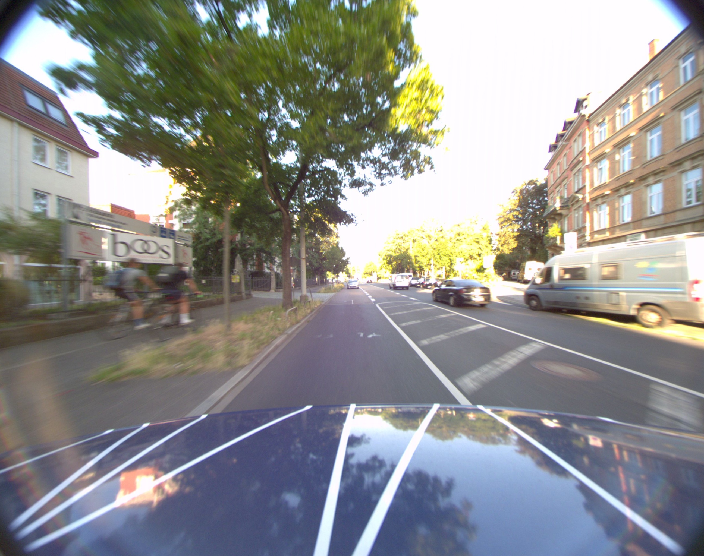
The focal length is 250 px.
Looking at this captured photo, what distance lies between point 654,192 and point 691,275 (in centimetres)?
1771

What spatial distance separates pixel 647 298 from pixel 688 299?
2.65ft

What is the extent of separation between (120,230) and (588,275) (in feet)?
54.2

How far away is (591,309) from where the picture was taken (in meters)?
8.59

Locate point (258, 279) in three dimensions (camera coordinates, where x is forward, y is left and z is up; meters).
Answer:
(24.72, 9.44, 0.10)

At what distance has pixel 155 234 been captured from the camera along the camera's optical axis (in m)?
10.4

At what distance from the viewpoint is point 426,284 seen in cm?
3123

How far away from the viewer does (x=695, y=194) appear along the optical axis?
14.9 meters

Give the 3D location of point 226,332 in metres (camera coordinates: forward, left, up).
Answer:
(5.75, 2.96, -1.21)

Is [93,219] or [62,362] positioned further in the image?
[93,219]

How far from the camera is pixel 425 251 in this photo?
40737 mm

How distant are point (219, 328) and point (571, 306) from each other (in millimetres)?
12102

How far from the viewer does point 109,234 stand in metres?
8.94

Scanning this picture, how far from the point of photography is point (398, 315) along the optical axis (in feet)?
33.1

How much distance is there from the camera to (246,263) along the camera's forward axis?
85.3 ft

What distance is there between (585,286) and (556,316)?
1536 mm

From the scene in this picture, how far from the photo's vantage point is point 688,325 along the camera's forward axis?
7215 mm

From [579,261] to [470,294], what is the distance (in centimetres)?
379

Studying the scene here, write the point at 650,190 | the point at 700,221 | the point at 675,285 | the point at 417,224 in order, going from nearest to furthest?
the point at 675,285, the point at 700,221, the point at 650,190, the point at 417,224

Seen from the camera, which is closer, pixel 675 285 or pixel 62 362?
pixel 62 362

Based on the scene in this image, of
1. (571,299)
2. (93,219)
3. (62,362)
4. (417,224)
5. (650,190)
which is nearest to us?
(62,362)

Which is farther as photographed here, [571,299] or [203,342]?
[571,299]

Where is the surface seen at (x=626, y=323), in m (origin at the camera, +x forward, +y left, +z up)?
(7.97, -8.80, -1.38)
